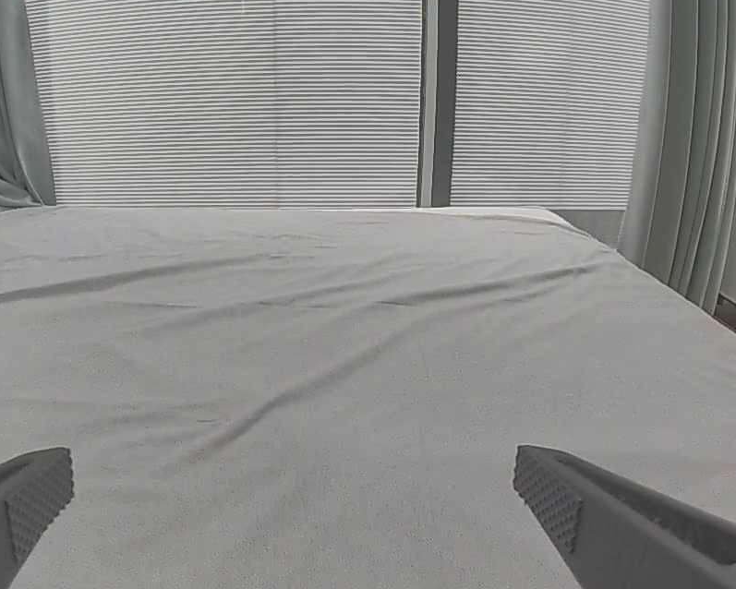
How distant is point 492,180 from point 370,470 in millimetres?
1236

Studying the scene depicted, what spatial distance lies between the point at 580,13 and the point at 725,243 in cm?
96.8

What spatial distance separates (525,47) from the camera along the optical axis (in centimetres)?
137.8

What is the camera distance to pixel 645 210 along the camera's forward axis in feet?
4.99

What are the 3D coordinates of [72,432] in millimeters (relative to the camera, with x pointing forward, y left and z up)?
(493, 339, -174)

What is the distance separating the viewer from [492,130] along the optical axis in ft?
4.82

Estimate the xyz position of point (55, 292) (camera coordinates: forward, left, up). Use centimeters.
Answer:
(79.2, 58.9, -1.3)

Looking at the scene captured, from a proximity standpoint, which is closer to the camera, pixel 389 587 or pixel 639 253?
pixel 389 587

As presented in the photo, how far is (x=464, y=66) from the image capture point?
137.7 cm

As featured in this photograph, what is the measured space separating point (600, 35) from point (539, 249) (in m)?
0.84

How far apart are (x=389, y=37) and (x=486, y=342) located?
1129 millimetres

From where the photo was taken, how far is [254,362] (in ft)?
2.19

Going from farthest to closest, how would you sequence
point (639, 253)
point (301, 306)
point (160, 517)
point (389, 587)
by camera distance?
point (639, 253) > point (301, 306) > point (160, 517) > point (389, 587)

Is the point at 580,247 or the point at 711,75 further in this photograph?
the point at 711,75

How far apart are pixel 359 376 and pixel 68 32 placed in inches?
58.43

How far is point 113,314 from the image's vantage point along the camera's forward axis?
29.51 inches

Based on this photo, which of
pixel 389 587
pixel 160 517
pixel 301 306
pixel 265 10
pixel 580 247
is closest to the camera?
pixel 389 587

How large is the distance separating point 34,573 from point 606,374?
2.377 feet

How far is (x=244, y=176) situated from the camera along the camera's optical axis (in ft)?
5.03

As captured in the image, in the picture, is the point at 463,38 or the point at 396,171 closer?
the point at 463,38

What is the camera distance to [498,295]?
3.003 ft

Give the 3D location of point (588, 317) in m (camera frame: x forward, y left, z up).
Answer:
(0.847, -0.399, -0.049)

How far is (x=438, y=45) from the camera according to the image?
4.371 feet
